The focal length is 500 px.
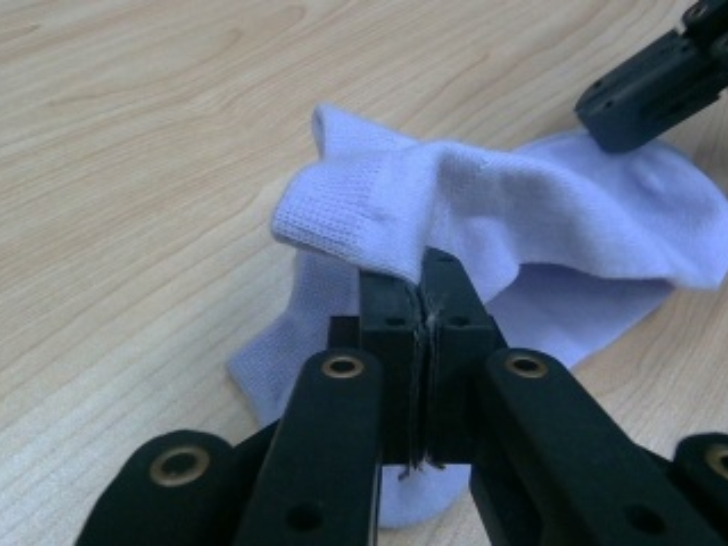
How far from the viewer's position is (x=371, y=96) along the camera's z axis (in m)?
0.232

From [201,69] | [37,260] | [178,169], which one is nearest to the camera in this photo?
[37,260]

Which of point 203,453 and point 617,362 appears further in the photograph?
point 617,362

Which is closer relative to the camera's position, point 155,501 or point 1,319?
point 155,501

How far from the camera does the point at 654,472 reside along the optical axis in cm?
5.3

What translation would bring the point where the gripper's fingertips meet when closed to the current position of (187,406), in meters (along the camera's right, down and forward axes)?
(-0.059, 0.031, 0.028)

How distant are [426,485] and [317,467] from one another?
0.072m

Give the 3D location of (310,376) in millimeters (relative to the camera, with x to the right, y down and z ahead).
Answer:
(-8, 15, 71)

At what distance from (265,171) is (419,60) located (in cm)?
11.3

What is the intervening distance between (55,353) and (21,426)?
2.2cm

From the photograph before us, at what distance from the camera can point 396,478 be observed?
0.111 m

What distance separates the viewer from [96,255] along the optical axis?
16.6 cm

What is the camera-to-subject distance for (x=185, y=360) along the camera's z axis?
0.488ft

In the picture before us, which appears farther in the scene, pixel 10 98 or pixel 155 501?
pixel 10 98

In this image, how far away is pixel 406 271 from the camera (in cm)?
9.9

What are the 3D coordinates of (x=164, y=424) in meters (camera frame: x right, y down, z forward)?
(-0.056, 0.042, 0.138)

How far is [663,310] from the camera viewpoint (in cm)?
17.9

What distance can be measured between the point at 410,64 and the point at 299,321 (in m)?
0.167

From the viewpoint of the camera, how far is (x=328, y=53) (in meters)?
0.249

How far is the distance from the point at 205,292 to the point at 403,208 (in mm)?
86

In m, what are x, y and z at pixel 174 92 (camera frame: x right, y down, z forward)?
(-0.085, -0.081, 0.219)

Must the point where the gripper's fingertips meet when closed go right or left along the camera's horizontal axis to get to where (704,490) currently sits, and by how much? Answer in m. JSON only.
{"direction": "right", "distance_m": 0.029}

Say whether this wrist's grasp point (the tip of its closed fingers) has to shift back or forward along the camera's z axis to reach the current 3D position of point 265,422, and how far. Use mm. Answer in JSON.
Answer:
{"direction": "forward", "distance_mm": 19}

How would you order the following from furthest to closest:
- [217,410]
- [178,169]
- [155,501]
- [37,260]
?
[178,169]
[37,260]
[217,410]
[155,501]

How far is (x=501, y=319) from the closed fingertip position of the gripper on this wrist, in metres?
0.067

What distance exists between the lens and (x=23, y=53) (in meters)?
0.223
